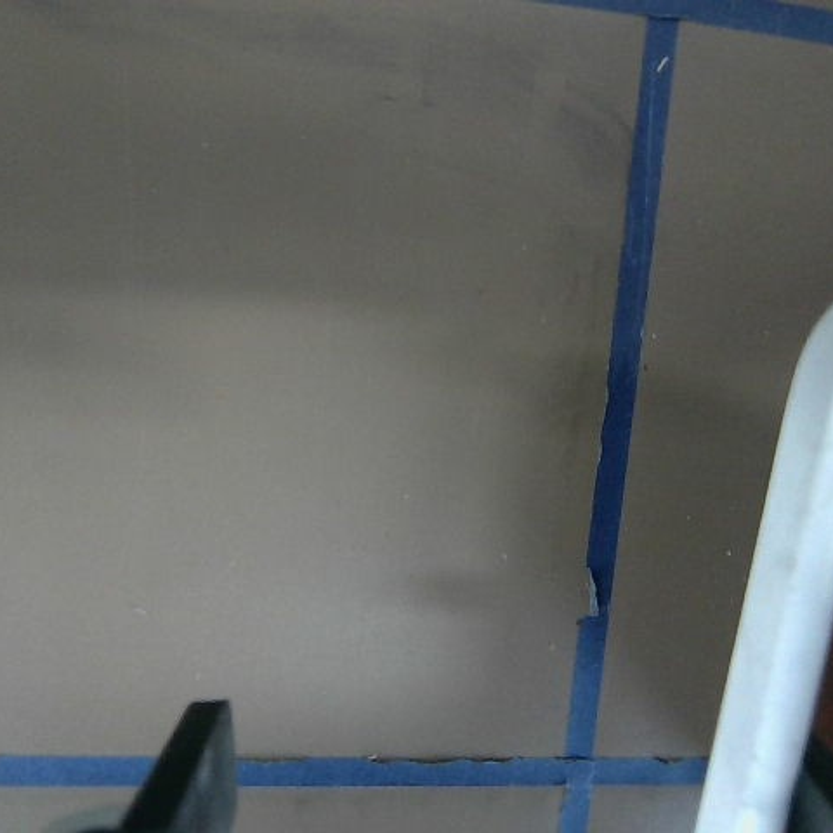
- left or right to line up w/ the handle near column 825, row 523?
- Right.
